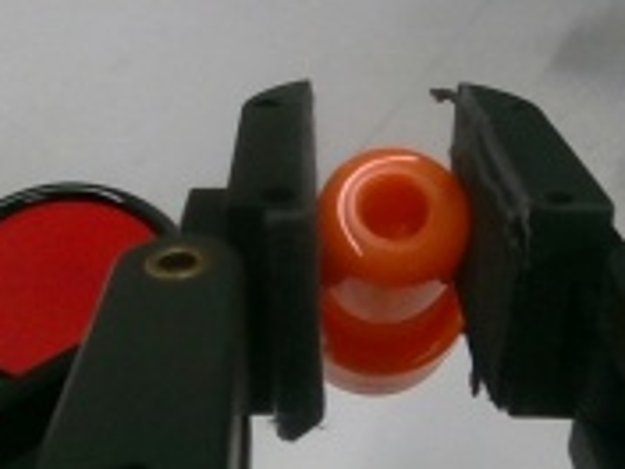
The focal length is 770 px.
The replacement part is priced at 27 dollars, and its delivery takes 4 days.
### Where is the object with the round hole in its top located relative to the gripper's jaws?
Between the two jaws

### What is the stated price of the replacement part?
27 dollars

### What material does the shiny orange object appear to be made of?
Glossy plastic, apparently

### which is deeper pixel column 349, row 438 or pixel column 545, row 389
pixel column 349, row 438

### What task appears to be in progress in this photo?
A gripper appears to be grasping or releasing a small rounded object.

